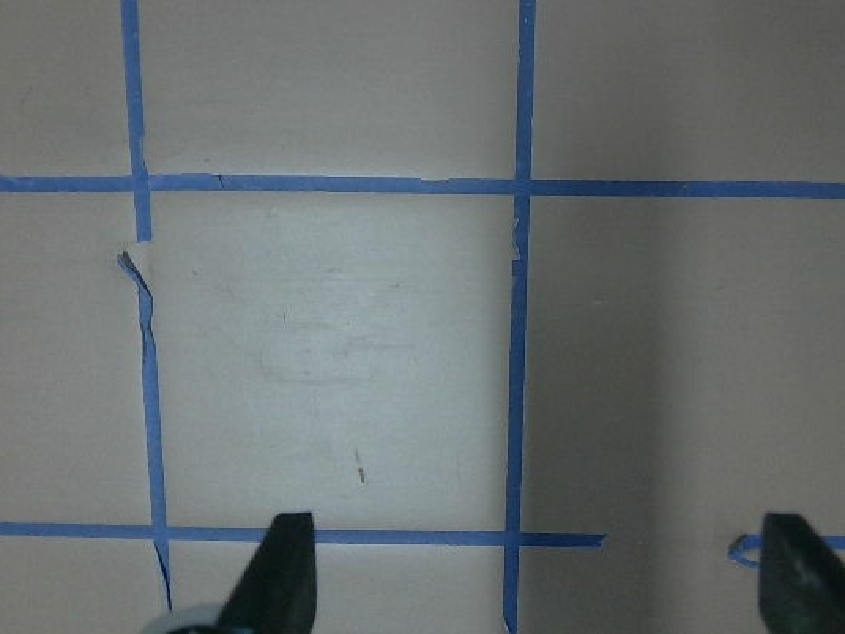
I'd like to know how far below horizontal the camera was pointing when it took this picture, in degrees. 76
